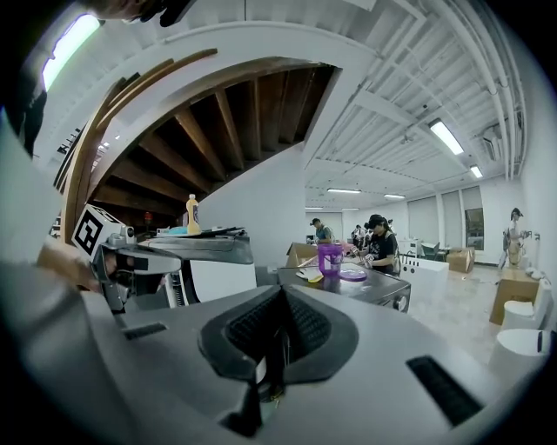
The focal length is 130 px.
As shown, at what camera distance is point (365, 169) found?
284.6 centimetres

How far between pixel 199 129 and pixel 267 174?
1.086 metres

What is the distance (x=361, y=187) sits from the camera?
4068mm

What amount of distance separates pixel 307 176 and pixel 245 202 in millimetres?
2405

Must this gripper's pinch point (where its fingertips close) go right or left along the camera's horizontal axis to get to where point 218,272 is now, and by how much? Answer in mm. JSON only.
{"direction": "left", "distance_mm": 237}

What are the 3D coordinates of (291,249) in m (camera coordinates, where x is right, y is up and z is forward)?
(0.112, -0.325, 1.527)

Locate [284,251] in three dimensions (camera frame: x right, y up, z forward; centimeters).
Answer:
(3.6, -42.2, 180.9)

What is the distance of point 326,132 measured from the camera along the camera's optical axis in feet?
4.882

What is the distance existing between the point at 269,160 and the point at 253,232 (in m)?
1.057

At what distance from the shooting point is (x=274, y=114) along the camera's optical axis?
1081mm

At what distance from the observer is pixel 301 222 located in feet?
6.190

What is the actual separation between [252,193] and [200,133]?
100.3 centimetres

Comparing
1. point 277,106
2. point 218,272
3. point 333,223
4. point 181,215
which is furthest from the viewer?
point 333,223

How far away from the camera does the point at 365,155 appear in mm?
2289

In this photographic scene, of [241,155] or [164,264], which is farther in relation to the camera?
[241,155]

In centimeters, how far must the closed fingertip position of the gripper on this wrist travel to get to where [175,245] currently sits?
54.1

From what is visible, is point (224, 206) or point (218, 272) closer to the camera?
point (218, 272)

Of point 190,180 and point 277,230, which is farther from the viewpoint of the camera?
point 277,230

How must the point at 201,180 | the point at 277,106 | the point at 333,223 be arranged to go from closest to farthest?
1. the point at 277,106
2. the point at 201,180
3. the point at 333,223

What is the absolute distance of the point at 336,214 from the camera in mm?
5374

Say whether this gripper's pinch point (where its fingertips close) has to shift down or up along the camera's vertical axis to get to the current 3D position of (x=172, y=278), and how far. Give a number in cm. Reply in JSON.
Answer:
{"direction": "down", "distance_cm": 16.0}

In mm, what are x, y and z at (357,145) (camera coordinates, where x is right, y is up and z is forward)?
(1380, 1388, 2018)

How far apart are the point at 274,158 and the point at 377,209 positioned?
5115mm

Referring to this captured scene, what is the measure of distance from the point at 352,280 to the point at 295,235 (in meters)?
1.273

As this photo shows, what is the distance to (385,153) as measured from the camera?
6.885 ft

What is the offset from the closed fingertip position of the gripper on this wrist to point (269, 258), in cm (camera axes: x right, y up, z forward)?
(-16.0, -45.7, 165.6)

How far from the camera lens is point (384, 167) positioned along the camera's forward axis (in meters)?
2.647
